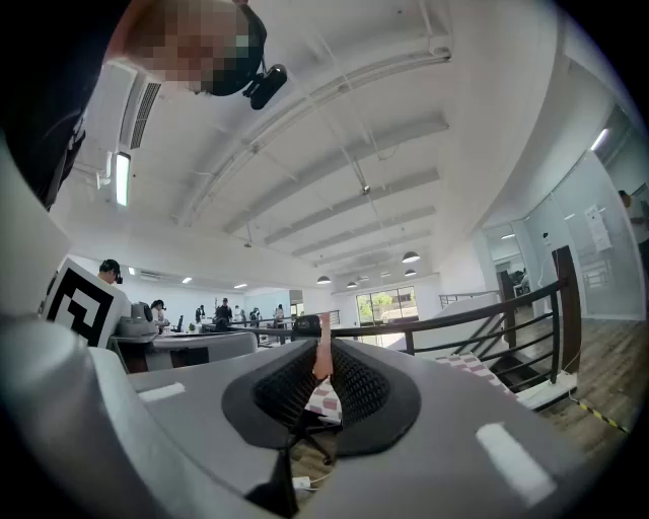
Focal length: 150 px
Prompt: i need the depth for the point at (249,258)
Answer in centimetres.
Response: It's about 470.4 centimetres away.

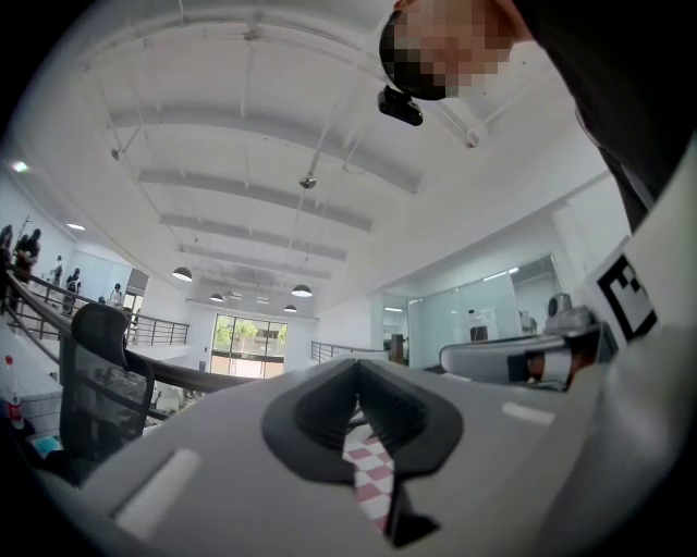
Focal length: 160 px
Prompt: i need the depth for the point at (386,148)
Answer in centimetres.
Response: It's about 198.2 centimetres away.

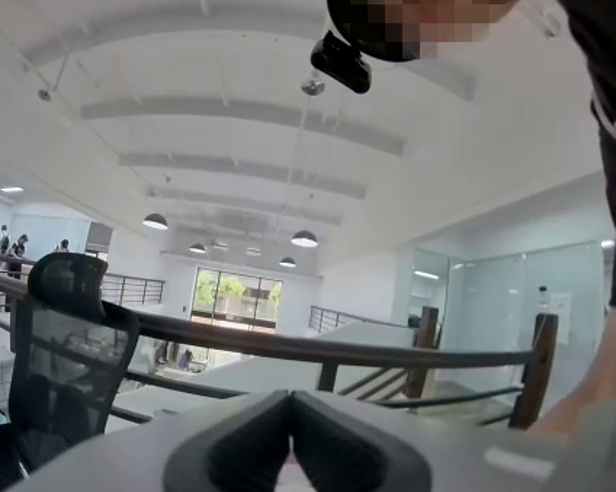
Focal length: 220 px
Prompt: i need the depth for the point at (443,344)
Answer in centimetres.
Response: It's about 351.3 centimetres away.

